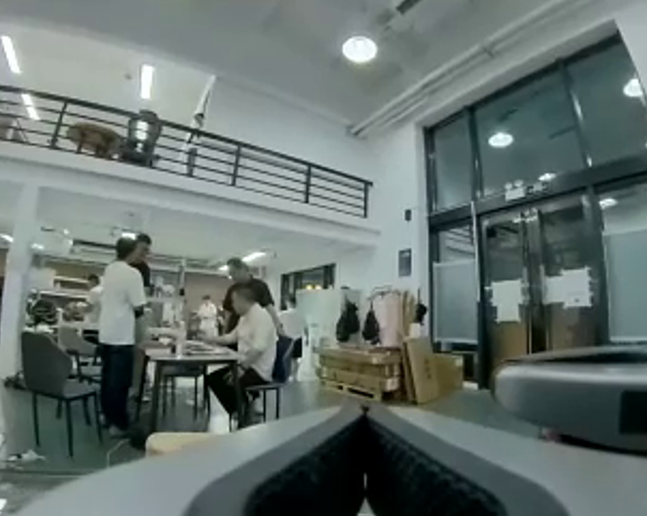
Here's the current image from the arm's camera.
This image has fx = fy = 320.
Q1. Need depth of the surface at column 611, row 80 from the camera. No need to be exact.
A1. approximately 282 centimetres

Q2. Need depth of the surface at column 519, row 337 from the camera. No need to be exact.
A2. approximately 364 centimetres

Q3. Need depth of the surface at column 457, row 120 from the camera. No need to be exact.
A3. approximately 495 centimetres

Q4. Need depth of the surface at column 390, row 114 from the camera. No need to be exact.
A4. approximately 548 centimetres

Q5. Need depth of the surface at column 217, row 414 from the camera. No need to be exact.
A5. approximately 295 centimetres

